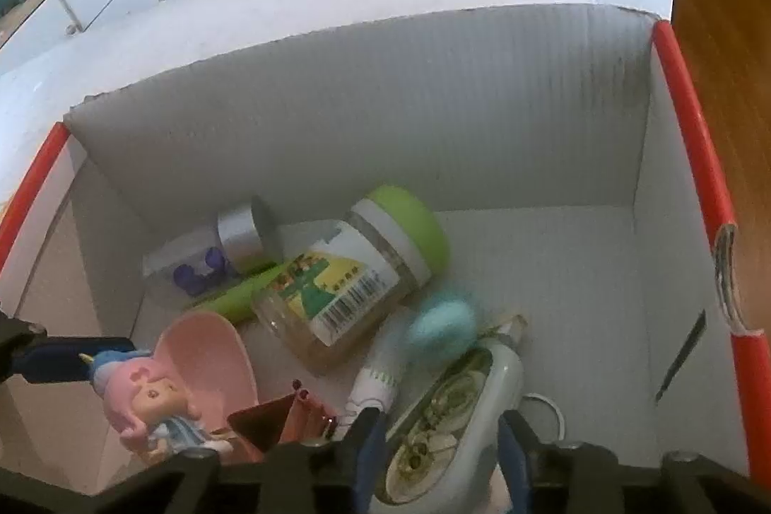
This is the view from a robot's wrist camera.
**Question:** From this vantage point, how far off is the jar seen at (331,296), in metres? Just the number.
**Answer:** 0.203

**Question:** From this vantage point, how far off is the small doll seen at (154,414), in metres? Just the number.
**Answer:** 0.163

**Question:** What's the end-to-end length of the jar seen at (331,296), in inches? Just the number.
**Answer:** 3.1

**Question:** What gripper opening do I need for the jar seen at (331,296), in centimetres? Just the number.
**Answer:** 4.1

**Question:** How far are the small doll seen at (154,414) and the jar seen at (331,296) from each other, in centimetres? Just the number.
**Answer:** 8.2

